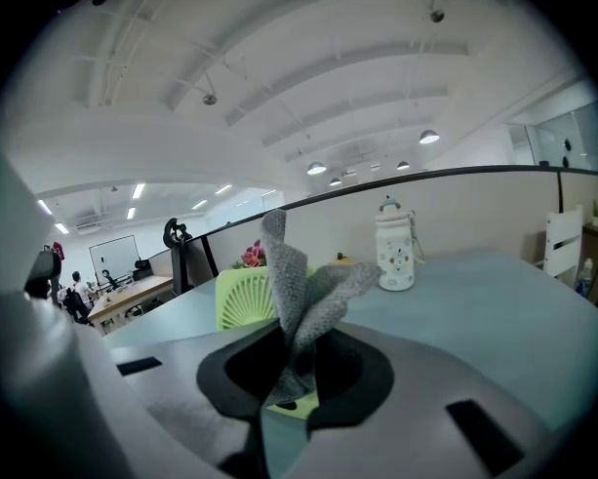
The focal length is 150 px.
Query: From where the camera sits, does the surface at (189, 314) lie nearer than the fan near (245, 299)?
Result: Nope
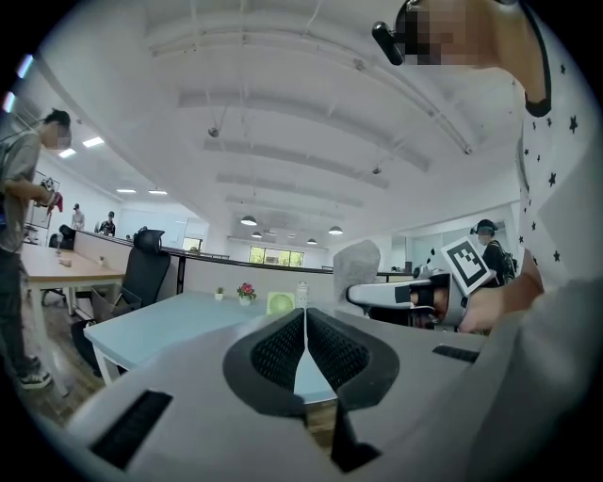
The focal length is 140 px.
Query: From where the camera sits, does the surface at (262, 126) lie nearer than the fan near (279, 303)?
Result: Nope
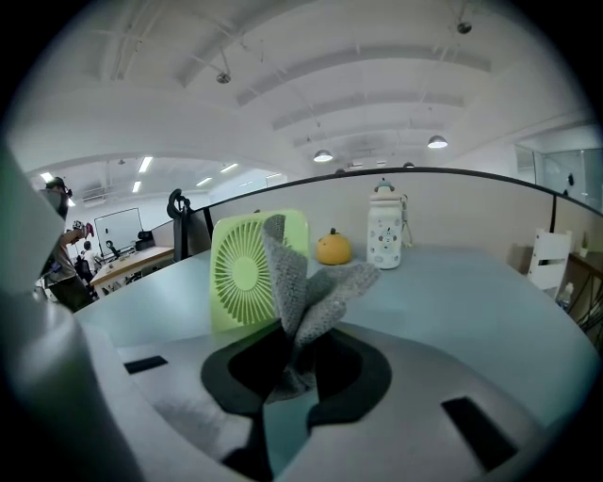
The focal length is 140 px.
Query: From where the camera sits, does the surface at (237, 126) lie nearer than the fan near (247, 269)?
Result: Nope
